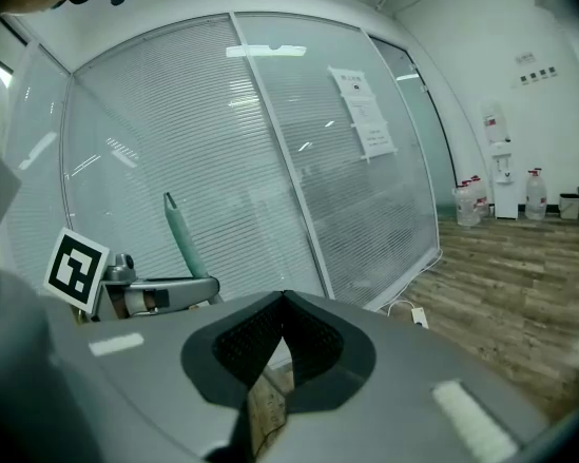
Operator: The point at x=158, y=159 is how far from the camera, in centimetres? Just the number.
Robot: 56.4
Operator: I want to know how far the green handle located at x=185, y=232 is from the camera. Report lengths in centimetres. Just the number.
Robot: 18.6
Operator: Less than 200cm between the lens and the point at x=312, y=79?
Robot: Yes.
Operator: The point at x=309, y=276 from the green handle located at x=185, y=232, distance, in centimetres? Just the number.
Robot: 79.6
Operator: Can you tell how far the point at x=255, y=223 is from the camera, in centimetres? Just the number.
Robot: 75.9
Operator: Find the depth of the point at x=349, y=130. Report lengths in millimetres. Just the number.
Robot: 836
